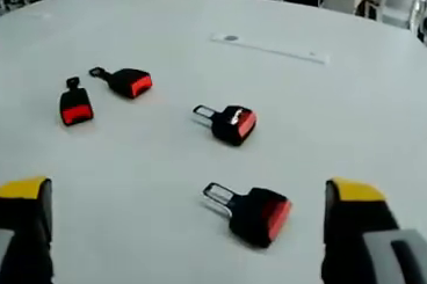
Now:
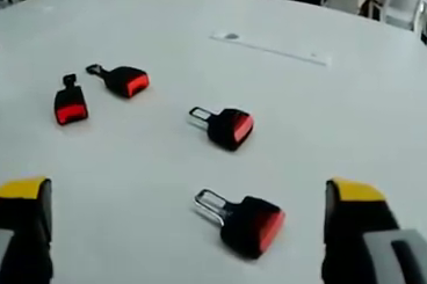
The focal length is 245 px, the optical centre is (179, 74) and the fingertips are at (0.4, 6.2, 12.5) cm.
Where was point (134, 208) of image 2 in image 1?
[141, 203]
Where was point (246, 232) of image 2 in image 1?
[255, 222]
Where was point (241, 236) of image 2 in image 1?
[250, 226]
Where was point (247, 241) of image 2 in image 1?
[256, 230]
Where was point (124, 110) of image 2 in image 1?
[129, 110]
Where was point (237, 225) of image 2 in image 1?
[245, 215]
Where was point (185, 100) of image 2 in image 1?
[187, 99]
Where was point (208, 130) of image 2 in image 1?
[212, 127]
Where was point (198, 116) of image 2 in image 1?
[202, 114]
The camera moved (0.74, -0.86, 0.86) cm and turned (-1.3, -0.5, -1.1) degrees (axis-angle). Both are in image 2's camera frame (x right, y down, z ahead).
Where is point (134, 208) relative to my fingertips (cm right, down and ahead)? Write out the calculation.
Match in image 1: (141, 203)
Lens distortion: too large to triangulate
Depth: about 22.3 cm
Right of the camera: about -4.6 cm
Down from the camera: about 13.8 cm
From the fingertips = (right, down, depth) - fingertips = (-4.6, 13.8, 22.3) - (0.4, 6.2, 12.5) = (-5.0, 7.6, 9.8) cm
Would closing now pinch that exact spot? no
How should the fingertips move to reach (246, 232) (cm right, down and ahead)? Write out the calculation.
Match in image 1: (255, 222)
Lens distortion: too large to triangulate
Depth: about 17.1 cm
Right of the camera: about 5.7 cm
Down from the camera: about 13.4 cm
From the fingertips = (right, down, depth) - fingertips = (5.7, 13.4, 17.1) - (0.4, 6.2, 12.5) = (5.3, 7.2, 4.6) cm
Would closing now pinch that exact spot? no
